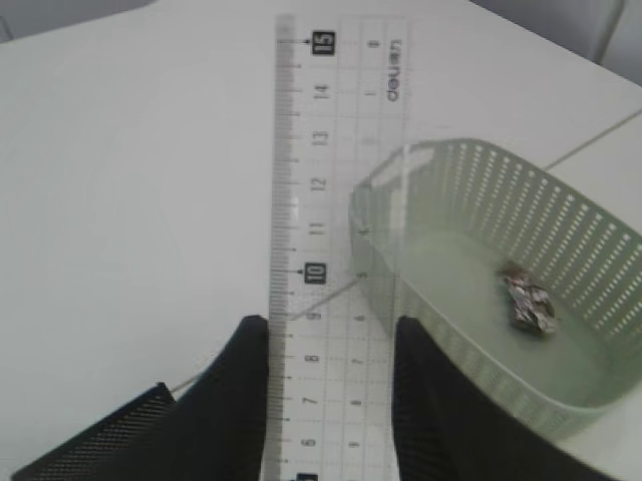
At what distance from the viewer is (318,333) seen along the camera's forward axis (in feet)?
0.371

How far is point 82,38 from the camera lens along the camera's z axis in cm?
68.7

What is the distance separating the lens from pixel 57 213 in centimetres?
46.0

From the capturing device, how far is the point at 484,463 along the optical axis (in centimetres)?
6.5

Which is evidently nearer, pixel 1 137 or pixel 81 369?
pixel 81 369

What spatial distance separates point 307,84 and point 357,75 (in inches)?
0.43

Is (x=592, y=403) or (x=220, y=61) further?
(x=220, y=61)

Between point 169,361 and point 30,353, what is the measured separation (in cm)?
10.2

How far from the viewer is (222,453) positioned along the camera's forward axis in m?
0.070

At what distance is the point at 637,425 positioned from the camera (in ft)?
1.088

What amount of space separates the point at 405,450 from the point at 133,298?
0.350 m

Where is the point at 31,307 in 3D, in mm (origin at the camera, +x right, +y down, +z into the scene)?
(-228, 65, 391)

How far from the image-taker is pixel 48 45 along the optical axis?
67.2 centimetres

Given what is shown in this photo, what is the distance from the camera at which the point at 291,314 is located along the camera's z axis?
113 mm

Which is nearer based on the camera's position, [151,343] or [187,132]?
[151,343]

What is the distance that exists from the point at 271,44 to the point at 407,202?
15.20 inches

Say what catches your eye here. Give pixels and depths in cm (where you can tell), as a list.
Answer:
- basket [593,392]: 34.4 cm
- pen holder [100,441]: 22.6 cm
- clear ruler [337,251]

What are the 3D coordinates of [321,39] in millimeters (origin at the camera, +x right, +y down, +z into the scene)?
(0, -39, 103)
